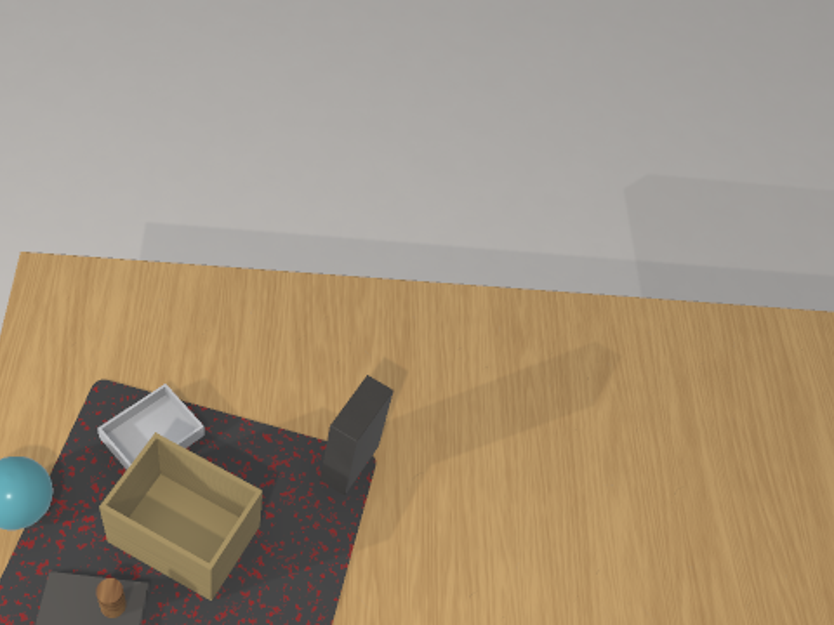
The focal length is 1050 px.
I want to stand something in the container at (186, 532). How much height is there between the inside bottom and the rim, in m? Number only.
0.082
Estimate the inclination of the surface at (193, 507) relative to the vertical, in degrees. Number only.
90
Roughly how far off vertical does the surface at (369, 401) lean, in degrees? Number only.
89
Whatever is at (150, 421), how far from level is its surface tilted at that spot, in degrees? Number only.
0
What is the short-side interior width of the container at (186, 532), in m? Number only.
0.081
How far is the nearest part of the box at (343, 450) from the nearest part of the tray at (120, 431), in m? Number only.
0.132
